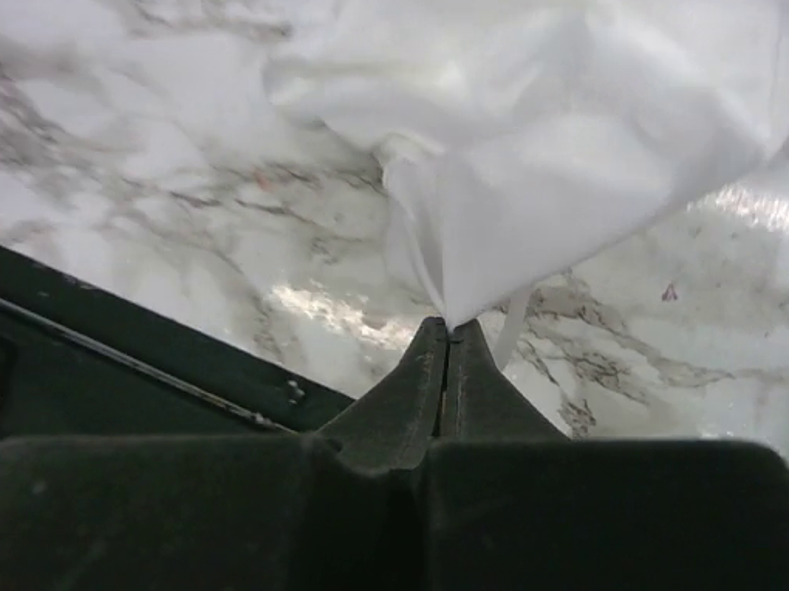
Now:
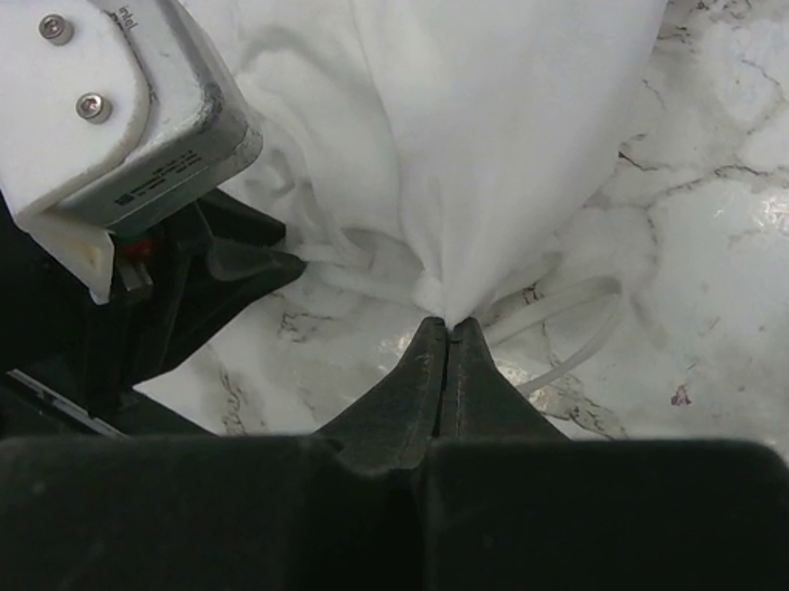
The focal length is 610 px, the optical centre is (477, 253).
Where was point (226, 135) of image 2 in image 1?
moved
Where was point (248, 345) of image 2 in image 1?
[279, 268]
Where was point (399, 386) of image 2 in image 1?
on the gripper
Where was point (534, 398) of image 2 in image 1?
[547, 301]
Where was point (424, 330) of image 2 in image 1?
on the gripper
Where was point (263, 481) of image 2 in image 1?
on the gripper
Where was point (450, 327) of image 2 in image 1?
on the gripper
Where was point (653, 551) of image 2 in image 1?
on the gripper
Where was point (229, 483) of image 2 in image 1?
on the gripper
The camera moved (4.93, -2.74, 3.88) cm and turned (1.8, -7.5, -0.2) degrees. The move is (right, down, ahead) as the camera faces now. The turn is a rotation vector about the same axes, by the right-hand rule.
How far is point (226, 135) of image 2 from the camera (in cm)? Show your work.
Match in image 1: it moved, so can't triangulate
Estimated depth: about 12.4 cm
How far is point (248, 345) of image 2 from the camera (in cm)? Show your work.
Match in image 1: (279, 268)
Lens distortion: small
With the camera's turn undone = (279, 268) rotated by (-1.8, 7.5, 0.2) degrees = (364, 286)
Parallax in x = 364 - 248 = 116 px
Pixels from centre = 364 - 477 = -113 px
Depth = (focal length * move right - pixels from centre * move ahead) / parallax = (610 * 4.93 - (-113) * 3.88) / 116 = (3007.3 - (-438.44)) / 116 = 3445.74 / 116 = 29.7 cm
